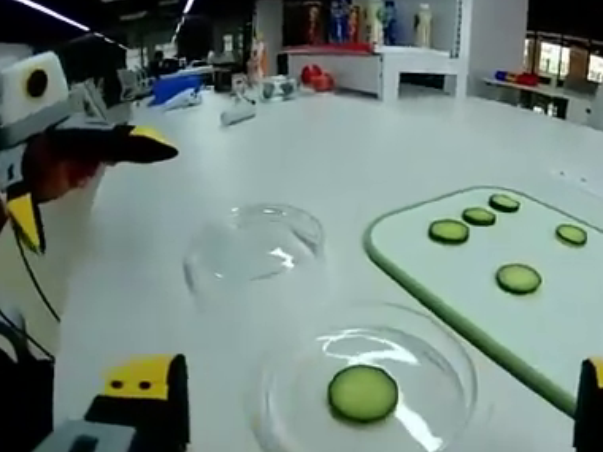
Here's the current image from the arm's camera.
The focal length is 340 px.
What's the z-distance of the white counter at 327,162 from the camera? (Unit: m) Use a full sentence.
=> The depth of the white counter at 327,162 is 0.442 m.
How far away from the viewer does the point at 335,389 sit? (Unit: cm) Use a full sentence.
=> Along the camera's viewing axis, the point at 335,389 is 14.6 cm out.
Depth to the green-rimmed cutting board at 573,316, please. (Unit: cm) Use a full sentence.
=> Measured from the camera, the green-rimmed cutting board at 573,316 is 15.3 cm away.
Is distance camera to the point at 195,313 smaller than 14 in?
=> yes
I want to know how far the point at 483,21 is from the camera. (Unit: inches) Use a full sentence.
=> Measured from the camera, the point at 483,21 is 84.6 in away.
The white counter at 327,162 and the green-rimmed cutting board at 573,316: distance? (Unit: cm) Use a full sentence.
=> Between the white counter at 327,162 and the green-rimmed cutting board at 573,316, the distance is 35.0 cm.
